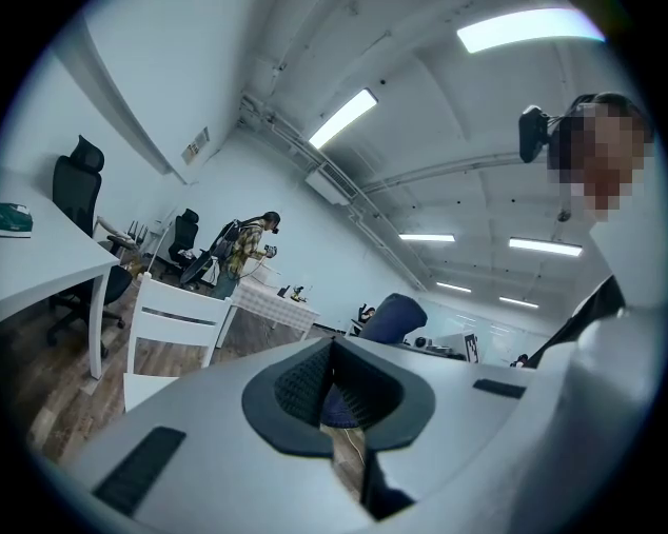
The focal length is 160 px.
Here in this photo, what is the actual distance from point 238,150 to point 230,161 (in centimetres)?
28.0

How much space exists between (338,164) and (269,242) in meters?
2.086

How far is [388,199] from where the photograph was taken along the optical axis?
3463mm

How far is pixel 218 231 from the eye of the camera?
236.1cm

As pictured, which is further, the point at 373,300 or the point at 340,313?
the point at 373,300

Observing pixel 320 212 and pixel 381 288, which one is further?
pixel 381 288

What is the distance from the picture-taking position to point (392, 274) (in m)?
5.136

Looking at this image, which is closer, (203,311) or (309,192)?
(203,311)

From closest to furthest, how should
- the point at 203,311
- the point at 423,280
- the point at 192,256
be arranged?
the point at 203,311
the point at 192,256
the point at 423,280

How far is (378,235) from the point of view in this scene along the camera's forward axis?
409.6 centimetres

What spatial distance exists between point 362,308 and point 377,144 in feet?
11.931

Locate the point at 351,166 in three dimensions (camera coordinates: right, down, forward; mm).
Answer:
(344, -1956, 2784)

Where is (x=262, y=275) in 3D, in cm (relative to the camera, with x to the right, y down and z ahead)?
(-84.4, 10.2, 179.2)

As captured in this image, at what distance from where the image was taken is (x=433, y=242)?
13.730 ft

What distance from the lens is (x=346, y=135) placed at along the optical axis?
2.108 meters

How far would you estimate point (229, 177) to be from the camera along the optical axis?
7.500 ft

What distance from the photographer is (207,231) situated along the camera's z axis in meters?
2.250

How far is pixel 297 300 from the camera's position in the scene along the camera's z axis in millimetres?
1915

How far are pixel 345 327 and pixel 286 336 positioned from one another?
2.187 metres

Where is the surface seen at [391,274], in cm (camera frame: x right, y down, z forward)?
(189.9, 24.8, 509.6)

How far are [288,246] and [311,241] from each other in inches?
20.70

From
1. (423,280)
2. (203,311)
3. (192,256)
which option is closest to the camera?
(203,311)

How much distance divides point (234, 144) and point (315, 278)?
10.434ft
